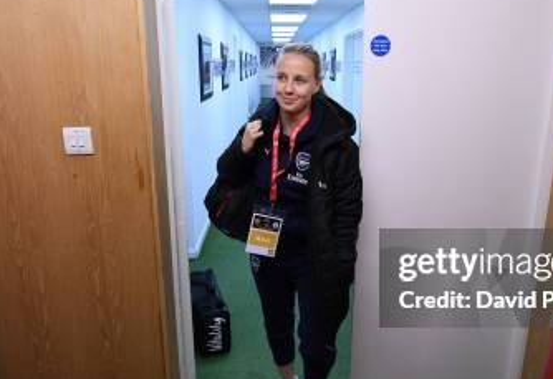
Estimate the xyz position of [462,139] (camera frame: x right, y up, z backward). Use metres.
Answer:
(0.76, 0.21, -1.64)

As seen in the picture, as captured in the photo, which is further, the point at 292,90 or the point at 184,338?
the point at 184,338

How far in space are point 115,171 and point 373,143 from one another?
978 mm

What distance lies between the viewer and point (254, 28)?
10905 millimetres

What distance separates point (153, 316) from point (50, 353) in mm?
434

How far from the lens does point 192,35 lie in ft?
12.3

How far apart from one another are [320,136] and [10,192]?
3.66ft

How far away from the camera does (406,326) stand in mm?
1901

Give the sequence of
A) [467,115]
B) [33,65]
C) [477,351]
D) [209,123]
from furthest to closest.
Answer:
[209,123] > [477,351] > [467,115] > [33,65]

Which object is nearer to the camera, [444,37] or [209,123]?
[444,37]

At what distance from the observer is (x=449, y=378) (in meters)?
1.99

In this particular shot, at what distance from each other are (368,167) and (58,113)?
1.15m

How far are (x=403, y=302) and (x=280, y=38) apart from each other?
14.5 meters

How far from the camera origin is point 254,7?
21.9ft

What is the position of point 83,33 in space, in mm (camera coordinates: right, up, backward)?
(-620, 507, -1313)

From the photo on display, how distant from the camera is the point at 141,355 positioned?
167cm

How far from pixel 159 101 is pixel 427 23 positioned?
3.43 ft

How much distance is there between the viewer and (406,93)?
1.57m

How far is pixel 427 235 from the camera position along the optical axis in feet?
5.76

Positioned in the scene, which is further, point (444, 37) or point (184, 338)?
point (184, 338)

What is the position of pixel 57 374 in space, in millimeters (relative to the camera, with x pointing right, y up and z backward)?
(-862, -724, -1703)

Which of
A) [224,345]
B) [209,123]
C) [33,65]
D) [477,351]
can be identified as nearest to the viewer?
[33,65]

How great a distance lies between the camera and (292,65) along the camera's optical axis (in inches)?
58.4
